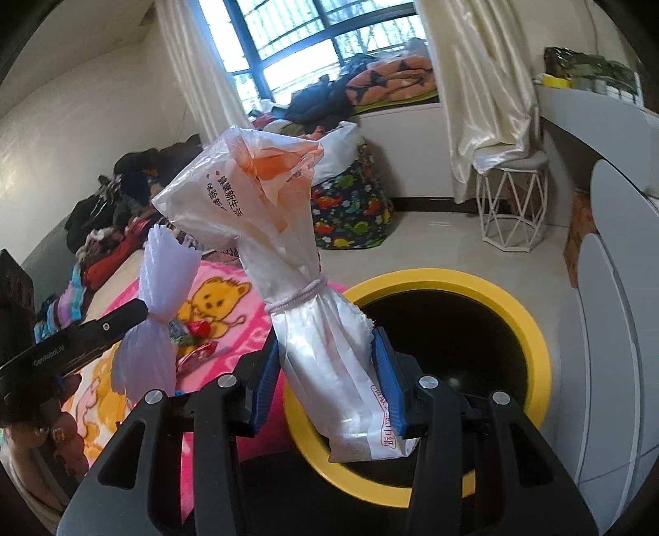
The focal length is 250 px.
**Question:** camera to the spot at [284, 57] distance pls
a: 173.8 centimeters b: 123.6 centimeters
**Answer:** a

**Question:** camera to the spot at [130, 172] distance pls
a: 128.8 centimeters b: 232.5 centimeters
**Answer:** a

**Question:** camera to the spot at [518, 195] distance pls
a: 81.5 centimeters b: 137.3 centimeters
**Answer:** a

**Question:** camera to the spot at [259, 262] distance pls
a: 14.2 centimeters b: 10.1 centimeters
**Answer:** b

